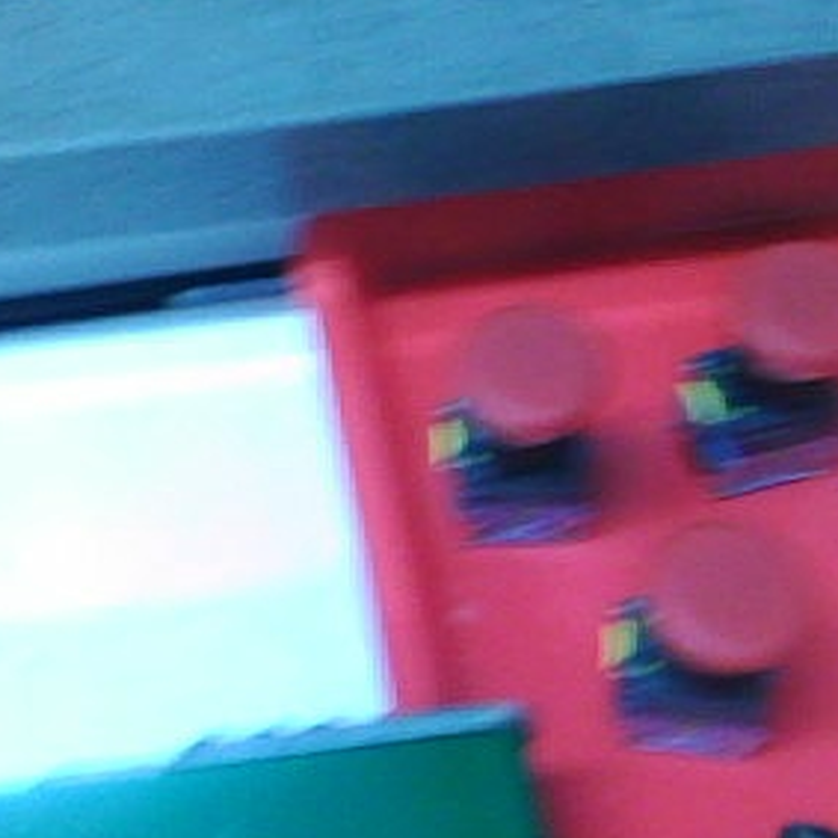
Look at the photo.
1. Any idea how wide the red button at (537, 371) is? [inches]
around 1.5 inches
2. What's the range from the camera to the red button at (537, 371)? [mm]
around 362 millimetres
